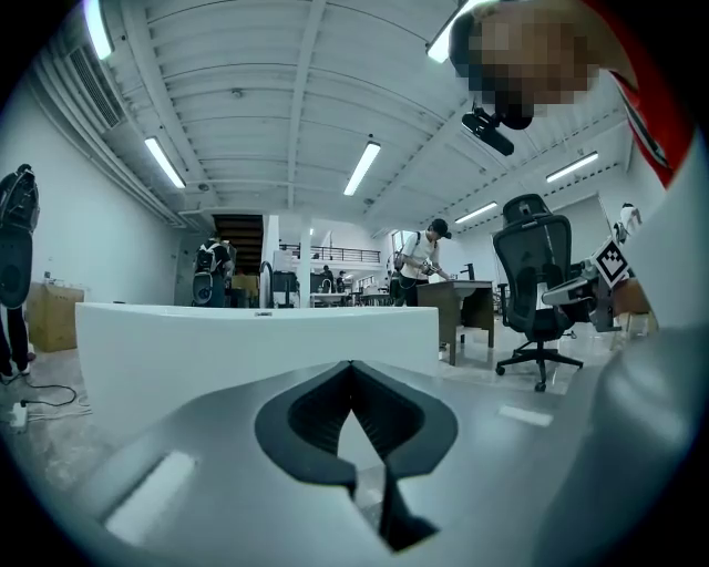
**Question:** Compared with the surface at (316,186), is the surface at (248,223) closer to the camera? (yes/no)
**Answer:** no

**Question:** Can you tell how far the surface at (243,292) is from the camera?
**Answer:** ~2.81 meters

**Question:** The surface at (384,222) is less than 7 meters from camera, true? (yes/no)
**Answer:** yes

**Question:** ok so the surface at (412,282) and the surface at (367,208), which one is further away from the camera in this shot
**Answer:** the surface at (367,208)

**Question:** What depth would a depth sensor at the camera report for the surface at (224,364)?
**Answer:** ~0.35 meters

**Question:** dist the surface at (316,186) to the surface at (412,282)?
**Answer:** ~2.61 meters

